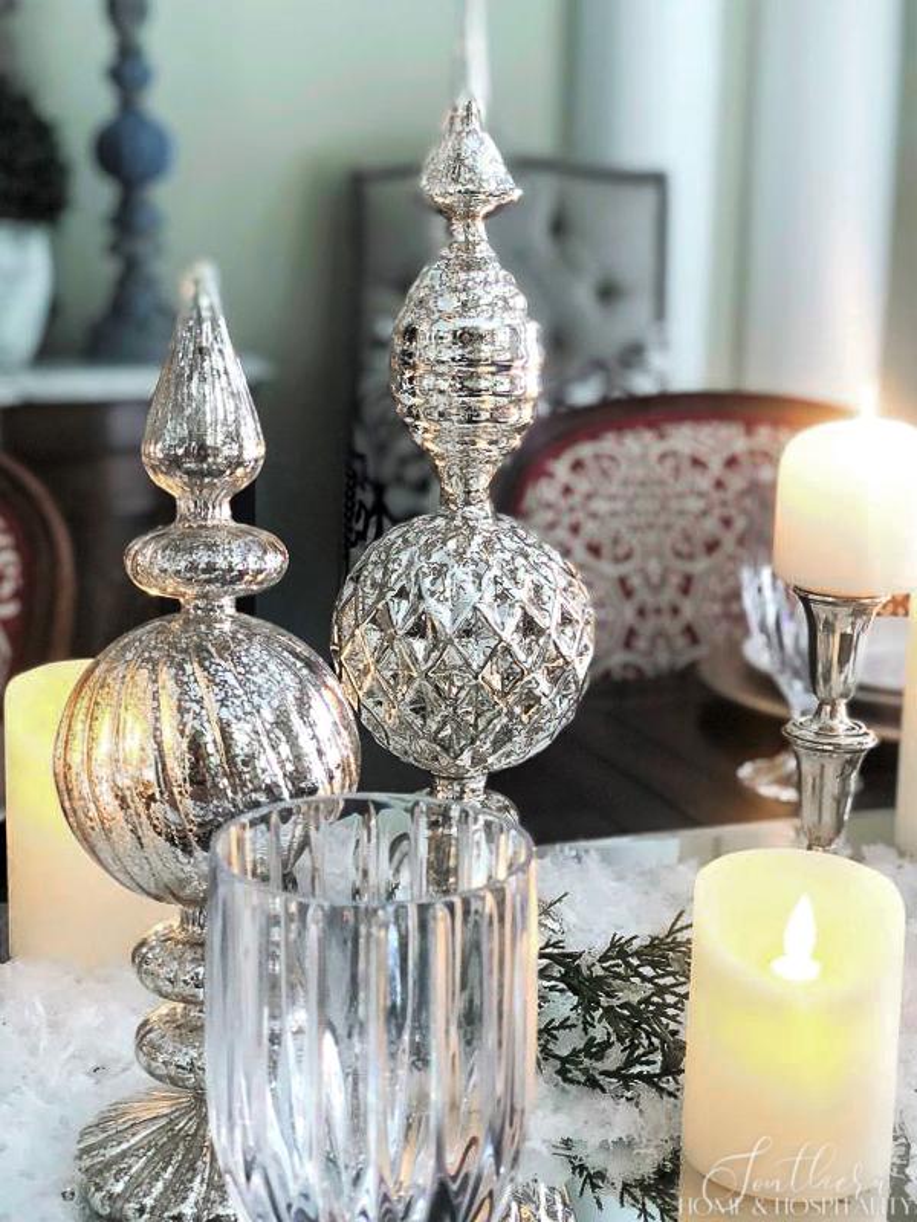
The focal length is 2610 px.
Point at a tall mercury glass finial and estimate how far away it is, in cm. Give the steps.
Location: (466, 570)
Opposite edges: (460, 796), (466, 100)
Span in the image = √((466 - 460)² + (796 - 100)²) = 696 px
Real span ≈ 29.8 cm
Depth = focal length × real span / span in the image = 2610 × 29.8 / 696 = 111.8 cm
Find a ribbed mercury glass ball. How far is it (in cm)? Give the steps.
Location: (196, 744)
Opposite edges: (71, 827), (321, 662)
Span in the image = √((321 - 71)² + (827 - 662)²) = 300 px
Real span ≈ 11.3 cm
Depth = focal length × real span / span in the image = 2610 × 11.3 / 300 = 98.3 cm
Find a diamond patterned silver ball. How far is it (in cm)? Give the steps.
Location: (463, 642)
Opposite edges: (436, 514), (488, 770)
Span in the image = √((488 - 436)² + (770 - 514)²) = 261 px
Real span ≈ 11.3 cm
Depth = focal length × real span / span in the image = 2610 × 11.3 / 261 = 113.0 cm
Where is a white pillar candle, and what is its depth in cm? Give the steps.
Location: (793, 1024)
Opposite edges: (787, 1198), (797, 850)
Span in the image = √((797 - 787)² + (1198 - 850)²) = 348 px
Real span ≈ 13.1 cm
Depth = focal length × real span / span in the image = 2610 × 13.1 / 348 = 98.2 cm
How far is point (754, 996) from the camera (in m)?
0.97
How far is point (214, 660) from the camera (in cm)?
98.6
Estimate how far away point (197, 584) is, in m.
1.00
